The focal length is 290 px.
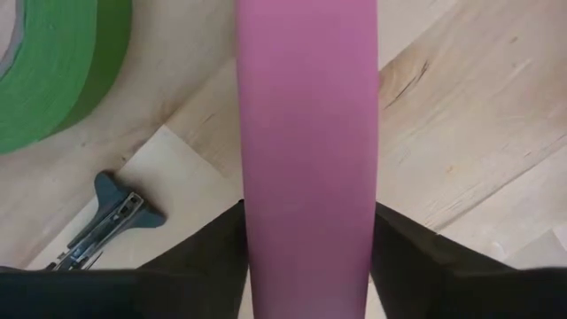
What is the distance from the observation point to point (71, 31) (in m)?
0.081

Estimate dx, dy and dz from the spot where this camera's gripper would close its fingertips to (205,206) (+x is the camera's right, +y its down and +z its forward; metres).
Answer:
(-0.046, 0.003, 0.024)

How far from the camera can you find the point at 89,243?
12.7cm

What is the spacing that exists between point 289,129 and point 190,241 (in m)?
0.037

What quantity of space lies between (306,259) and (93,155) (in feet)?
0.338

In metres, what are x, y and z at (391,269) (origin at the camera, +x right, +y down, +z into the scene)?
(0.032, 0.031, 0.082)

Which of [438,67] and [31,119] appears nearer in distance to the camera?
[31,119]

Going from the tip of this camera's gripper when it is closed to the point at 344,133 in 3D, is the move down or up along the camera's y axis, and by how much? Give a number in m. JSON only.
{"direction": "up", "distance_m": 0.024}

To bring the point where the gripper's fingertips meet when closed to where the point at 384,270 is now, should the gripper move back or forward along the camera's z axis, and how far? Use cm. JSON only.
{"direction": "back", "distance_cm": 2.4}

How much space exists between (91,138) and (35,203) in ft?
0.138

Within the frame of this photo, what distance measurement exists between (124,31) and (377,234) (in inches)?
4.24

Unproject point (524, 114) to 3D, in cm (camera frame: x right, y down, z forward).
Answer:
(11.1, -2.1, 13.0)

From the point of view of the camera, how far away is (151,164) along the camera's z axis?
4.84 inches

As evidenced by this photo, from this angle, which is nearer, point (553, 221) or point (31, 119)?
point (31, 119)

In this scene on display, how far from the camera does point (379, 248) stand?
9.0 cm

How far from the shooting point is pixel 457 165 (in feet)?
0.449

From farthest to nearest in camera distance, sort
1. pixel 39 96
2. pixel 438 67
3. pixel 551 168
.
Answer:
pixel 551 168
pixel 438 67
pixel 39 96

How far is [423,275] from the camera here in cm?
6.8

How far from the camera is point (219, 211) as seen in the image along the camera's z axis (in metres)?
0.134

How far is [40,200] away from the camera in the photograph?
12.5 centimetres

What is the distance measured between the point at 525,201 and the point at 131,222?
0.197m

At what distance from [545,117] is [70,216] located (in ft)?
0.728

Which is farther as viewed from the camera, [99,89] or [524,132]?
[524,132]

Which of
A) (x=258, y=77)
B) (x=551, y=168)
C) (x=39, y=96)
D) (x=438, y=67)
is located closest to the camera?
(x=258, y=77)

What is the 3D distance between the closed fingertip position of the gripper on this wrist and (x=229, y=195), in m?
0.041

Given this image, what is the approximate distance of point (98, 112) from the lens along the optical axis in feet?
0.369

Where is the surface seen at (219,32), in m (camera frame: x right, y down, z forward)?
(-0.023, -0.047, 0.106)
